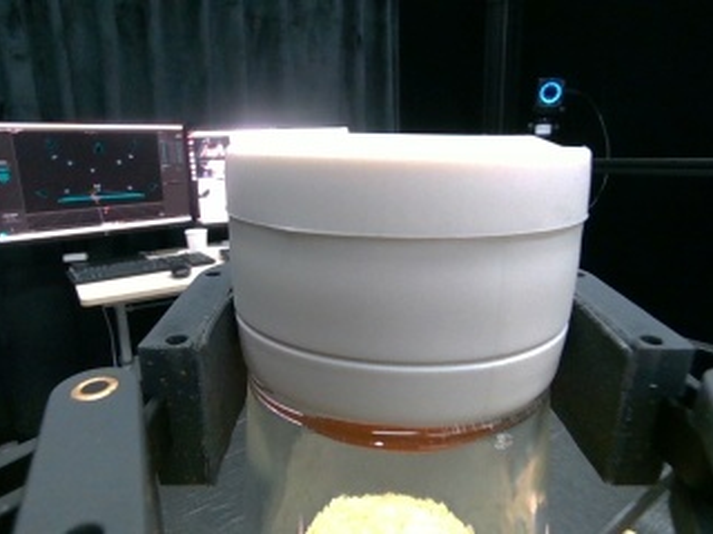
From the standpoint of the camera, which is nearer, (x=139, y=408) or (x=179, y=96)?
(x=139, y=408)

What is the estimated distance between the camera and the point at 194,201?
1.802 meters

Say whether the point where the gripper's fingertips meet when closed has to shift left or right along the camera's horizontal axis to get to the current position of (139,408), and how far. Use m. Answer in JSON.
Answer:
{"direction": "left", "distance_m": 0.036}

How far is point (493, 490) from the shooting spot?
2.97 inches

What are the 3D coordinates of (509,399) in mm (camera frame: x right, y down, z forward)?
(22, 19, 72)

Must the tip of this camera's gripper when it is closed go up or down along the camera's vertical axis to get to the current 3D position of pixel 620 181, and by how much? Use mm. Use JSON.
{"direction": "up", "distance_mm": 226}

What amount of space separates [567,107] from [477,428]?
1506 millimetres

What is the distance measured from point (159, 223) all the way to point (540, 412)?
181.6 cm

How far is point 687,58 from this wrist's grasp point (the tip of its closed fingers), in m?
1.340

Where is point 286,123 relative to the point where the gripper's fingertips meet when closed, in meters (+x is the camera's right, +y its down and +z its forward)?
(-0.317, -0.641, 2.006)

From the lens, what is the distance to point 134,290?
1.367 metres

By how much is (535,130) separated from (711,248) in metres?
0.558

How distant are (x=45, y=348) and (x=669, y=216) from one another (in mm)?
2010

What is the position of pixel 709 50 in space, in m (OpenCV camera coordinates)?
(0.770, -0.475, 1.076)

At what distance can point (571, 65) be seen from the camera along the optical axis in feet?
4.425

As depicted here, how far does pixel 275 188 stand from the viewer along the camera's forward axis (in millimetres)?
64

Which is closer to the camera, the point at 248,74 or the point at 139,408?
the point at 139,408

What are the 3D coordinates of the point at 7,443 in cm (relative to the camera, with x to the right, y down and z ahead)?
(-127.1, 64.6, 169.6)

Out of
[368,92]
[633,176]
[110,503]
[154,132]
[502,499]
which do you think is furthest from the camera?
[368,92]

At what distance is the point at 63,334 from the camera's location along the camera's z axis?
1751mm

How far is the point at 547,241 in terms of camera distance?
66 mm

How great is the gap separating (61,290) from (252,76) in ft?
3.720

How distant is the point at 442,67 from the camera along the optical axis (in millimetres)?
1638

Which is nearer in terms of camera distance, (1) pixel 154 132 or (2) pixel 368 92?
(1) pixel 154 132

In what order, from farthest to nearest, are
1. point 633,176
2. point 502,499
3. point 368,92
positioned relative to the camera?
1. point 368,92
2. point 633,176
3. point 502,499

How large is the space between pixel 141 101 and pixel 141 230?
1.693 feet

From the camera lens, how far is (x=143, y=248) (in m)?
1.783
